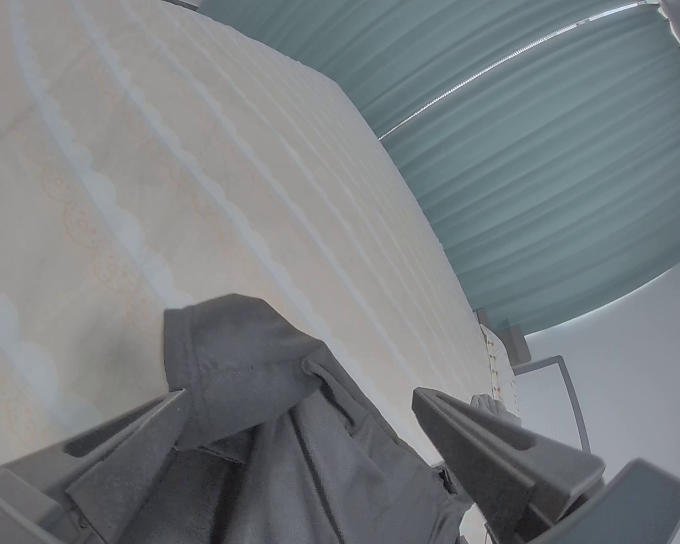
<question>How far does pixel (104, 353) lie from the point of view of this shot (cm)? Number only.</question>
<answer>7.3</answer>
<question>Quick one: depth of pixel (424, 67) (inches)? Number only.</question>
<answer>41.1</answer>
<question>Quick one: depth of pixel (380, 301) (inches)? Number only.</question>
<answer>12.5</answer>
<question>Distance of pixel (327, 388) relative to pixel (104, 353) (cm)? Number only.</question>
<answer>14.1</answer>
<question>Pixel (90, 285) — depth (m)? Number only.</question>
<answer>0.077</answer>
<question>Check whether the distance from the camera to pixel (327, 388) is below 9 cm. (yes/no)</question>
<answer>no</answer>
